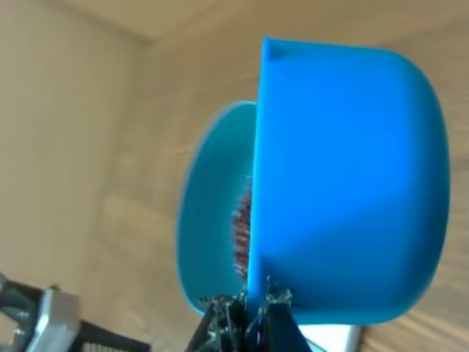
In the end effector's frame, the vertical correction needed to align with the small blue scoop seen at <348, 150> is 3.1 cm up.
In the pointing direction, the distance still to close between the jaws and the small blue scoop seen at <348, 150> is 1.9 cm.
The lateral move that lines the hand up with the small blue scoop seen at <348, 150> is 2.0 cm right.
